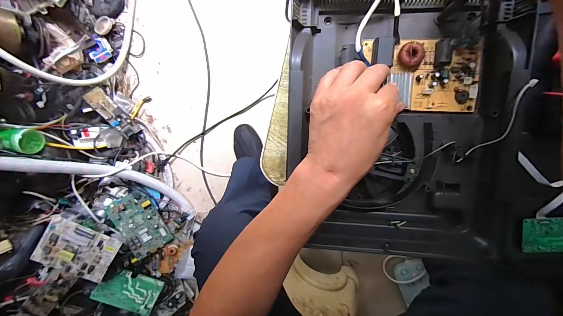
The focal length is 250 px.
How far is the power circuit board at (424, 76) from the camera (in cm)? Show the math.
Edge pixels: (387, 77), (479, 76)
Real span ≈ 11.8 cm
Span in the image = √((479 - 387)² + (77 - 76)²) = 92 px
Distance = focal length × real span / span in the image = 250 × 11.8 / 92 = 32.1 cm
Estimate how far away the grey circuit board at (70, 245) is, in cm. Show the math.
Edge pixels: (41, 237), (110, 264)
Real span ≈ 21.9 cm
Span in the image = √((110 - 41)² + (264 - 237)²) = 74 px
Distance = focal length × real span / span in the image = 250 × 21.9 / 74 = 74.0 cm
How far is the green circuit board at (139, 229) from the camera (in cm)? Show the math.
Edge pixels: (120, 198), (155, 251)
Real span ≈ 21.6 cm
Span in the image = √((155 - 120)² + (251 - 198)²) = 64 px
Distance = focal length × real span / span in the image = 250 × 21.6 / 64 = 84.4 cm
